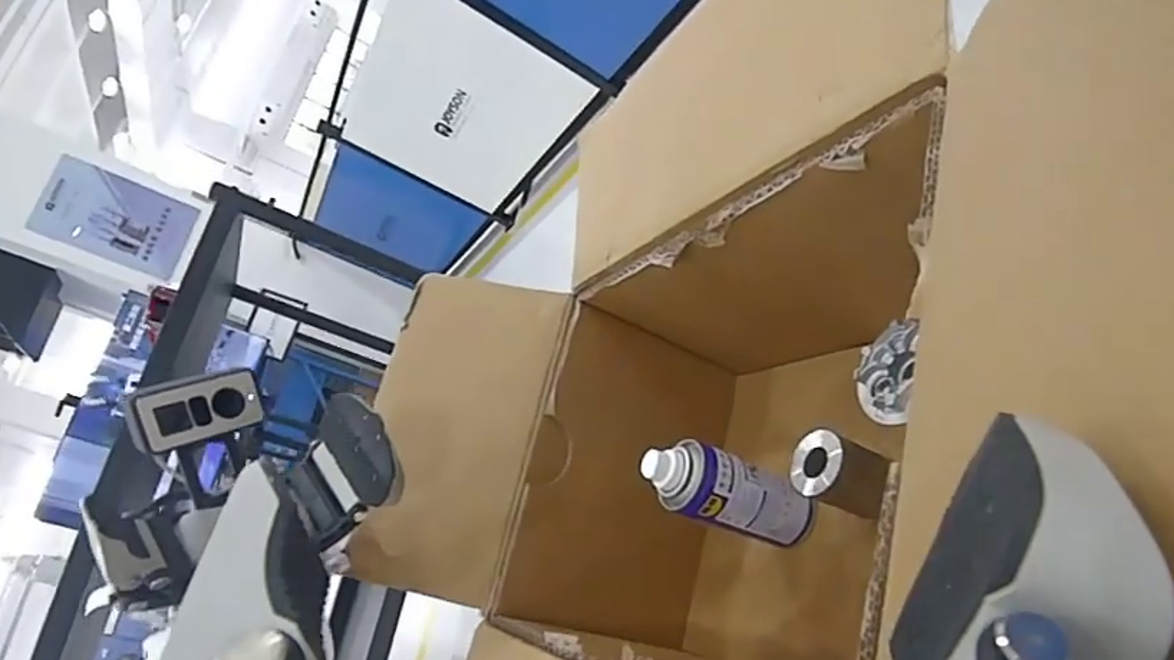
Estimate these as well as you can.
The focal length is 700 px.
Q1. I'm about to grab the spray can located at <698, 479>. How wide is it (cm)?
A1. about 4.0cm

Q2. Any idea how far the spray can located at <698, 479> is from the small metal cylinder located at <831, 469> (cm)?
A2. about 7.4cm

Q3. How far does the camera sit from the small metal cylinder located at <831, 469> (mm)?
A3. about 367mm

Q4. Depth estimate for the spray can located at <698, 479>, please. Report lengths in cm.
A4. about 39.4cm

